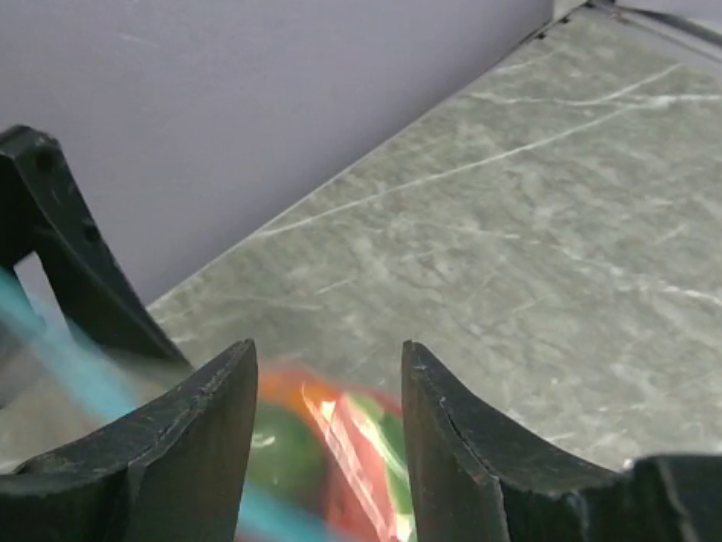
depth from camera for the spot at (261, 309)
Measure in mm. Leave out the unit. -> 472
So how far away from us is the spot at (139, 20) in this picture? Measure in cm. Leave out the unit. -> 40.7
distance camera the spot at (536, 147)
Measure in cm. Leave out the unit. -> 48.9
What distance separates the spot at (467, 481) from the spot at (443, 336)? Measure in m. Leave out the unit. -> 0.352
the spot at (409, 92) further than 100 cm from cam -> no
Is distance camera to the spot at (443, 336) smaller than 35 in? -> yes
